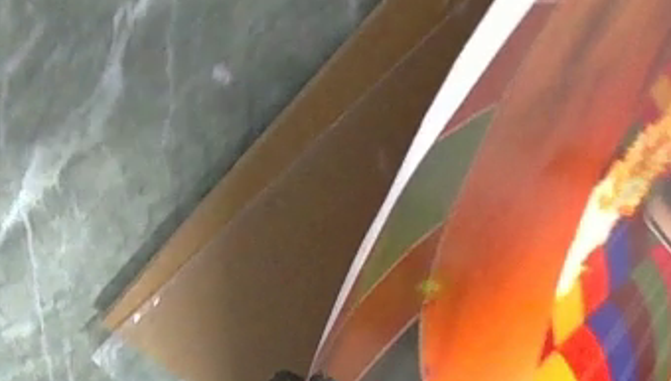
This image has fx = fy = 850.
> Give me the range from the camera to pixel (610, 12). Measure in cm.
24.2 cm.
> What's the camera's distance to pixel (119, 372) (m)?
0.202 m.
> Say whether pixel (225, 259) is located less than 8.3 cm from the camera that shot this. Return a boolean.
False
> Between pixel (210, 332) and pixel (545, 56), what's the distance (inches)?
4.5 in.
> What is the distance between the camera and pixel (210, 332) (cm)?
20.5 cm.
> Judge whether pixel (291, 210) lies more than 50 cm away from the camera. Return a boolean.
False
